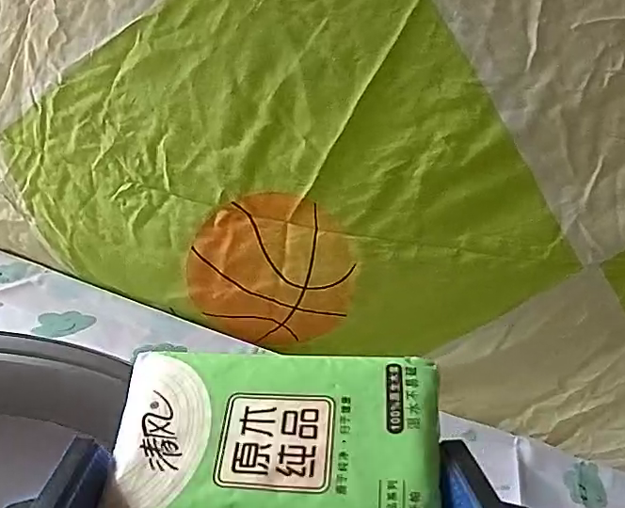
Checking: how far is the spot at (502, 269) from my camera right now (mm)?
440mm

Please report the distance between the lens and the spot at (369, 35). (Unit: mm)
415mm

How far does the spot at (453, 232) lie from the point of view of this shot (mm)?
439mm

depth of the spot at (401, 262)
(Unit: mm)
455mm

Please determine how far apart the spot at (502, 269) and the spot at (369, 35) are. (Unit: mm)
206mm

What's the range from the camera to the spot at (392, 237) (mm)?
449mm

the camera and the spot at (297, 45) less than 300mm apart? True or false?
false

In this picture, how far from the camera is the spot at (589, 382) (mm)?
461mm

